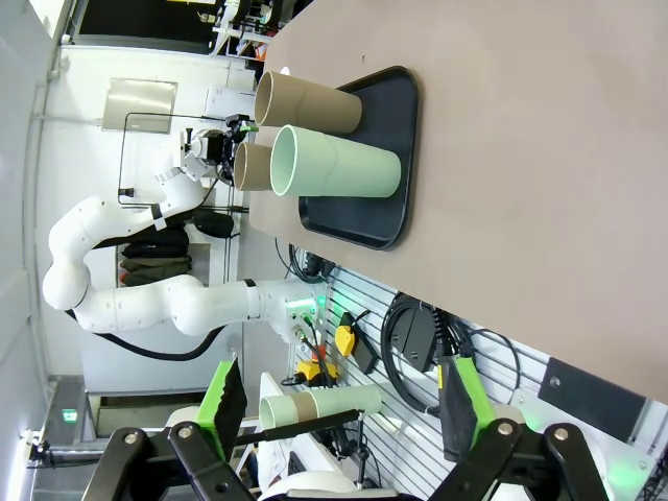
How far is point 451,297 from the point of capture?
420 mm

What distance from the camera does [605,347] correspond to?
25.4 cm

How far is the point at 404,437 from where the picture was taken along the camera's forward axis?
27.69 inches

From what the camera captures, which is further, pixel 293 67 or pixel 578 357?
pixel 293 67

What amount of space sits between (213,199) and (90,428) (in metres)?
3.209

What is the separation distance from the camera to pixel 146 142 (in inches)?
140.80

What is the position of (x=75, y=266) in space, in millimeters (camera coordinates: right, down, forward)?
(-599, 12, 724)

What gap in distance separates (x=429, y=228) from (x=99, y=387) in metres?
4.691

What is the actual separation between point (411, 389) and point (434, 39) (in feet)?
1.993

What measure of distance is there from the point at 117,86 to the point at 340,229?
13.197 ft

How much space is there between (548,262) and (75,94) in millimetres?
4510

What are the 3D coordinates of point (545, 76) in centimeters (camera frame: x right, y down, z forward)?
(20.3, -17.9, 29.4)

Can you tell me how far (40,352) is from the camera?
129.27 inches

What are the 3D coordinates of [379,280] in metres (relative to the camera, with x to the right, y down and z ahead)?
(0.064, 0.027, 0.544)

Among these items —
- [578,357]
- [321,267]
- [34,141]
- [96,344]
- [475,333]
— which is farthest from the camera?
[96,344]

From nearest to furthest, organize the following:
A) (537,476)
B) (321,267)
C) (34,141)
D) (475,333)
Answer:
(537,476)
(475,333)
(321,267)
(34,141)

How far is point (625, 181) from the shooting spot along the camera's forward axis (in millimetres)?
237

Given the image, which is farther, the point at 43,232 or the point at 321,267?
the point at 43,232

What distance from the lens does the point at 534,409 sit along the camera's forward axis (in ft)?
1.446

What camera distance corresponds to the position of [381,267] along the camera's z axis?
0.541 m

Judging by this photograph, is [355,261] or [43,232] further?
[43,232]

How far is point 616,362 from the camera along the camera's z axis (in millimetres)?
243

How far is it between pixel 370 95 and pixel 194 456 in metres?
0.574
